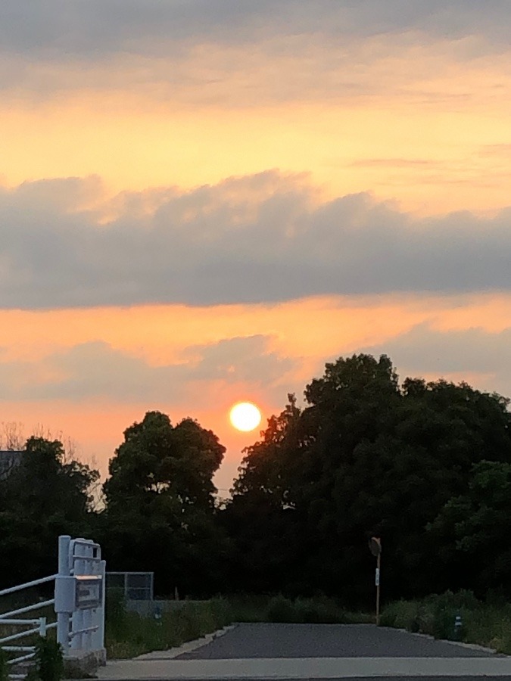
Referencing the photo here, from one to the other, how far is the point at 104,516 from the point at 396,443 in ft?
48.5

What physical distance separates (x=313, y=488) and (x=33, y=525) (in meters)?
14.3

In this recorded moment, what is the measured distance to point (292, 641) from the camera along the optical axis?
2981 cm

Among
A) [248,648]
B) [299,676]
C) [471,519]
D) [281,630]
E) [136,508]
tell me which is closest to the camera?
[299,676]

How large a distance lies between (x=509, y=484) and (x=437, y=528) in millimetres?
4422

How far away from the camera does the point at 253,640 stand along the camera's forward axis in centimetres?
3030

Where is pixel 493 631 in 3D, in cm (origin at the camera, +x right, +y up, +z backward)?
(505, -618, -2816)

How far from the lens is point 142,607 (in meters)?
42.9

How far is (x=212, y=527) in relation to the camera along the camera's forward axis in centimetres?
6819

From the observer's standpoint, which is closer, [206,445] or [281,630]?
[281,630]

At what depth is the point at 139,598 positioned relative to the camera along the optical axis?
49656 mm

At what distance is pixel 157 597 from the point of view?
208 ft

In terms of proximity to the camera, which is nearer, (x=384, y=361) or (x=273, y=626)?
(x=273, y=626)

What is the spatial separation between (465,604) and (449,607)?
9.93 feet

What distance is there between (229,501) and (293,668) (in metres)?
55.0

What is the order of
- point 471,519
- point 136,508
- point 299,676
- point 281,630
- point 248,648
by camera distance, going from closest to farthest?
1. point 299,676
2. point 248,648
3. point 281,630
4. point 471,519
5. point 136,508

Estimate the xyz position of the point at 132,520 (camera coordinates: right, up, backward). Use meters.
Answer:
(-5.98, -8.72, -64.31)

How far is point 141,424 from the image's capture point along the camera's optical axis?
252 ft

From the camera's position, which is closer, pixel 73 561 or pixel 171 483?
pixel 73 561

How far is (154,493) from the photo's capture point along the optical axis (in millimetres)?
73625

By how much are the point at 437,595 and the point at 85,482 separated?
31919 millimetres

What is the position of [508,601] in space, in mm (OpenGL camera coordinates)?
(9589, -9920, -50312)

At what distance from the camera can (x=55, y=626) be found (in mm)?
17750
